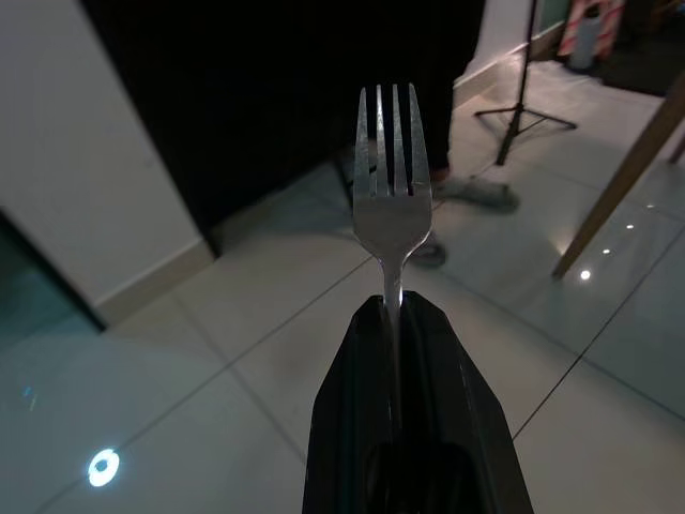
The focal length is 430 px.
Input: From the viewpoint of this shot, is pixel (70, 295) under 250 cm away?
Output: yes
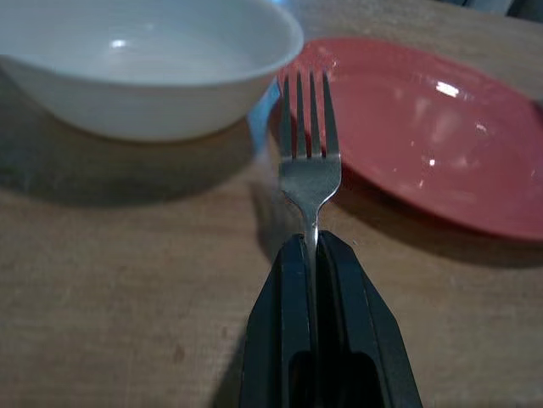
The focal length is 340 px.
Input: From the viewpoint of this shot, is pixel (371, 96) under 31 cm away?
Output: yes
